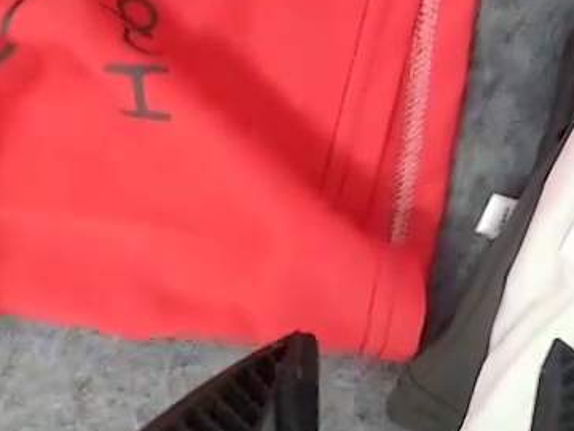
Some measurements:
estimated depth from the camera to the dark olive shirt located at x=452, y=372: 23.0 cm
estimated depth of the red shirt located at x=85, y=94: 23.8 cm
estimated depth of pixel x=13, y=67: 23.8 cm
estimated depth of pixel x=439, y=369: 23.3 cm
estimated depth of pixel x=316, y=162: 23.7 cm
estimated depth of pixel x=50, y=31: 22.5 cm
